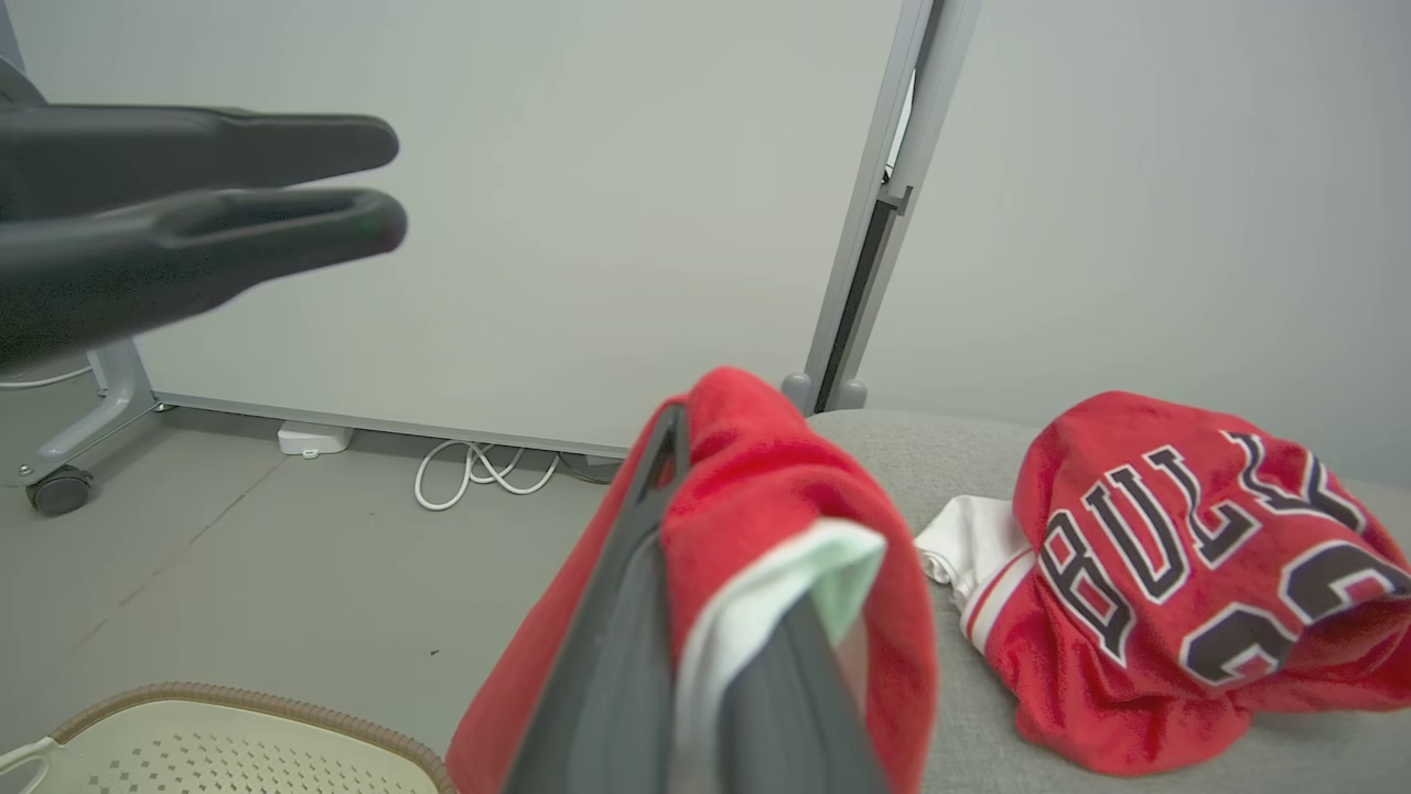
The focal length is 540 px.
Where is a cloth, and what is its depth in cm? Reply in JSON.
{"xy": [1193, 604], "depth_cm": 21.0}
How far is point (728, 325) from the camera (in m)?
0.72
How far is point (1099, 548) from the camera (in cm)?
23.2
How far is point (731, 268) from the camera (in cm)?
67.6
